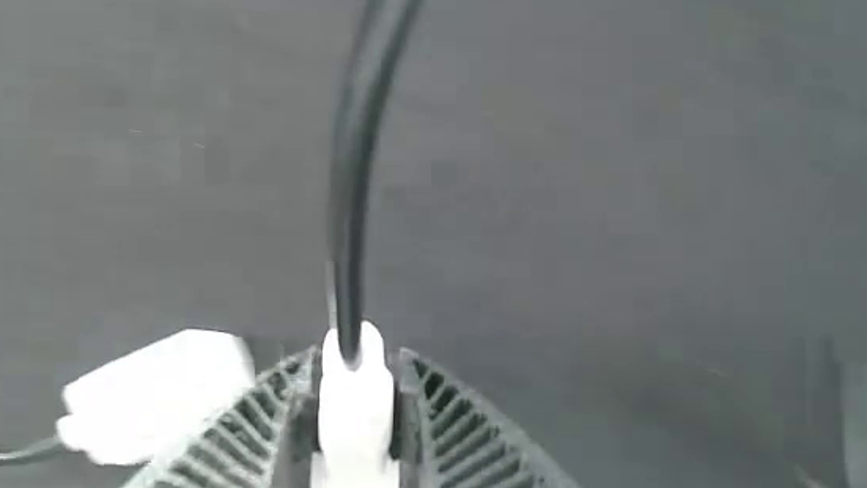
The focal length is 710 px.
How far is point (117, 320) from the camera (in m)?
0.253
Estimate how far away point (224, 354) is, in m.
0.239
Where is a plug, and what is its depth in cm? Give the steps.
Position in the image: (354, 454)
Edge pixels: (318, 417), (394, 417)
Size in the image = 394 - 318 = 76 px
Physical size: about 1.3 cm
Distance from the camera = focal length * physical size / size in the image = 710 * 1.3 / 76 = 12.1 cm
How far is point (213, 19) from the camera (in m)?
0.276
